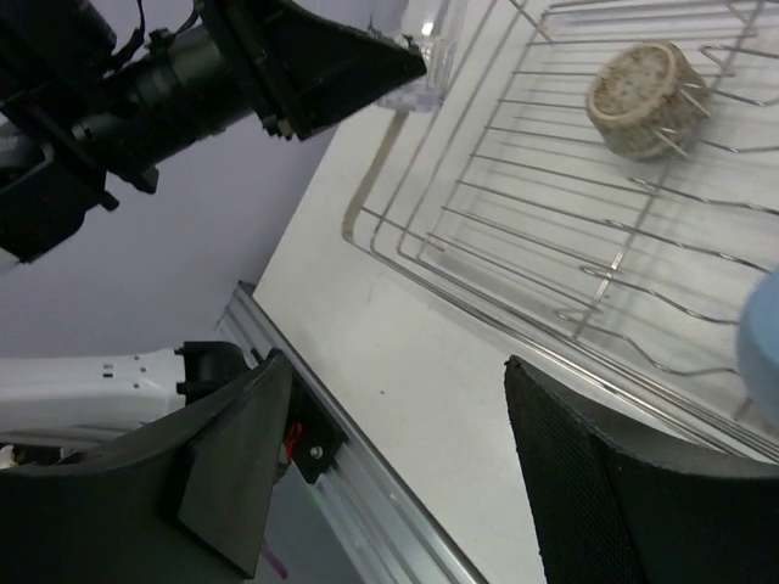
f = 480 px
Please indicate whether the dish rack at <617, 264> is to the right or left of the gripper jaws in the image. right
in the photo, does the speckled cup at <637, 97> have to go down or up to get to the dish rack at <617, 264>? down
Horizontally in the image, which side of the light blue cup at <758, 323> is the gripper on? left
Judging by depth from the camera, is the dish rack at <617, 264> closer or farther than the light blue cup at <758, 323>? farther
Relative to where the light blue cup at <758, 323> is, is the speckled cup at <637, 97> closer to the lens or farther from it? farther
